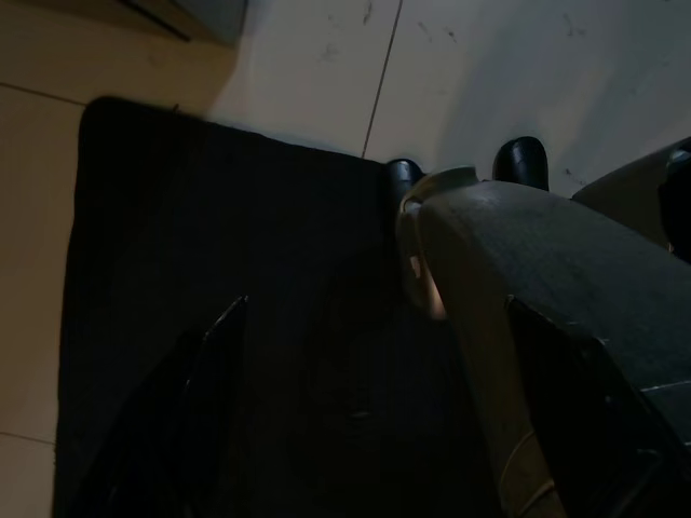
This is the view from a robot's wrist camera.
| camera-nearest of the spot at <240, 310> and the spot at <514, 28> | The spot at <240, 310>. |
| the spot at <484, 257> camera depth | 14.7 cm. |
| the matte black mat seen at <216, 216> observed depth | 62.2 cm. |
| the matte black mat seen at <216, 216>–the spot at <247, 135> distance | 12.3 cm. |
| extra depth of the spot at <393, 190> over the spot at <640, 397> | 50.5 cm. |
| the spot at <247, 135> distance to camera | 60.6 cm. |
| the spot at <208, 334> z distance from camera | 9.0 cm. |
